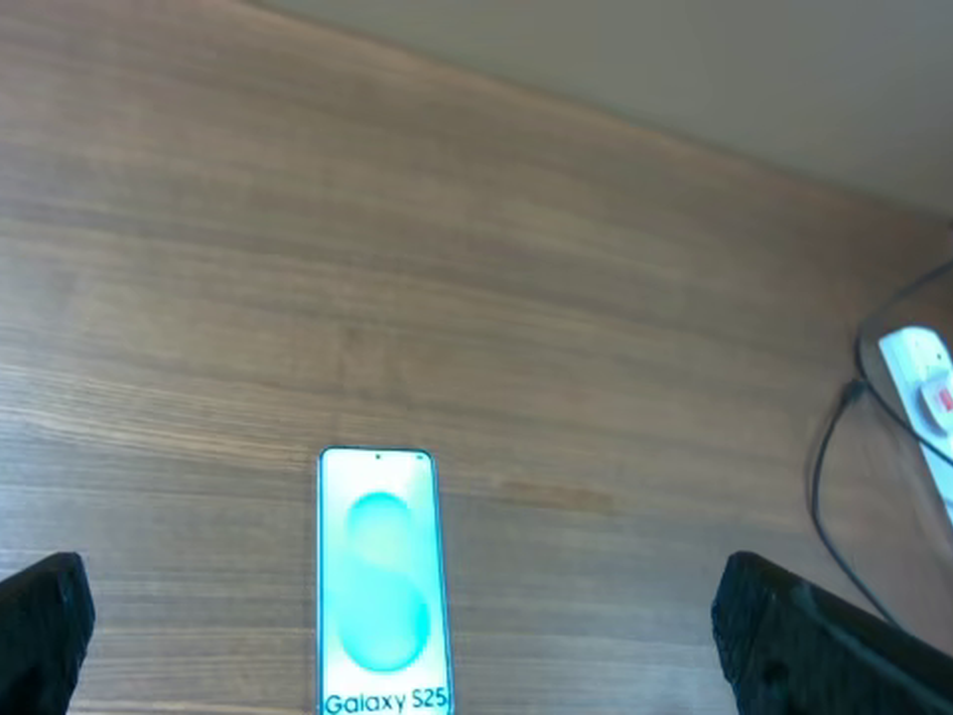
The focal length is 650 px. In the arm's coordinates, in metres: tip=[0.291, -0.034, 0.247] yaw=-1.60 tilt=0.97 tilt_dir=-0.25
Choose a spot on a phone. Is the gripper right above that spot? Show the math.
Phone: pixel (382, 636)
Going straight down, the gripper lands at: (240, 657)
Error right in the image ≈ 0.072 m
Error up in the image ≈ 0.012 m
Image right, in the arm's axes = (cos(yaw), sin(yaw)) = (cos(-1.60), sin(-1.60)) = (-0.029, -1.000)
Image up, in the arm's axes = (-sin(yaw), cos(yaw)) = (1.000, -0.029)
Move = error right * image right + error up * image up = 0.072 * (-0.029, -1.000) + 0.012 * (1.000, -0.029) = (0.010, -0.072) m
Target = tip + move = (0.291, -0.034) + (0.010, -0.072) = (0.301, -0.106) m
Length of the move = sqrt(0.010^2 + (-0.072)^2) = 0.073 m
Lined up (within 0.02 m)? 0.073 >= 0.02, so no
